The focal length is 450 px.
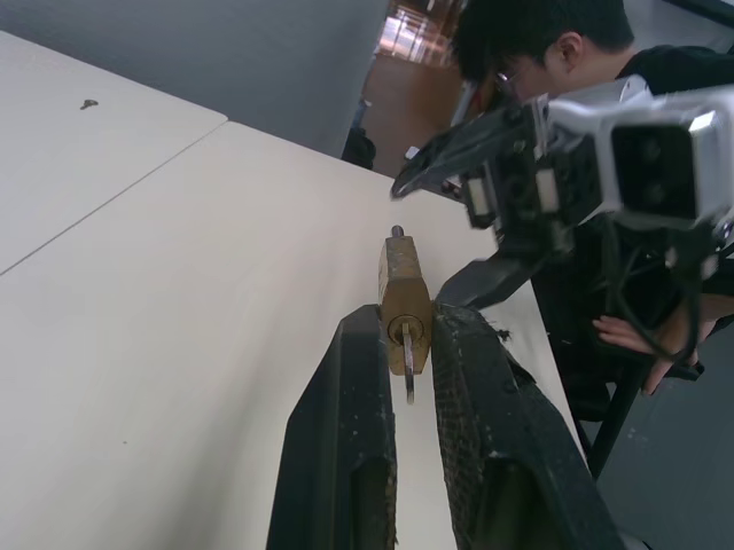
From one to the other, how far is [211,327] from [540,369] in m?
0.263

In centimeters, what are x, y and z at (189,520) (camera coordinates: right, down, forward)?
(-7.5, 10.4, 19.1)

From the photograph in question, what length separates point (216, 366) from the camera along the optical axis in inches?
10.16

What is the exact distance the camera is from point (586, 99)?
0.201 meters

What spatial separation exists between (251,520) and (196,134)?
420mm

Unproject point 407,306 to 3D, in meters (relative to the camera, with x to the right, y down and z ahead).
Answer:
(0.009, 0.006, 0.100)

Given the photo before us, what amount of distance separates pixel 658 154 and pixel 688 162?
0.036 feet

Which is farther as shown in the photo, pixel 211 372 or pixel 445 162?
pixel 211 372

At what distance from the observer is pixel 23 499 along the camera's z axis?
0.578ft

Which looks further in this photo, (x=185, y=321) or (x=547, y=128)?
(x=185, y=321)

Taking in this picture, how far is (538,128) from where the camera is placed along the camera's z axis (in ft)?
0.635

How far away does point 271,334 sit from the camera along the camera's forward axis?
293 mm

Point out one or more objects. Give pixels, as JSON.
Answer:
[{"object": "person", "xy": [551, 56]}]

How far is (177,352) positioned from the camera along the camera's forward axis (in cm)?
25.7

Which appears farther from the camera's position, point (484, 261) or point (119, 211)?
point (119, 211)

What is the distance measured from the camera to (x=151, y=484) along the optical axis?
7.76 inches

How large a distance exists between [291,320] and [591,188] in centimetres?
20.0

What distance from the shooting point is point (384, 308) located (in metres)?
0.100
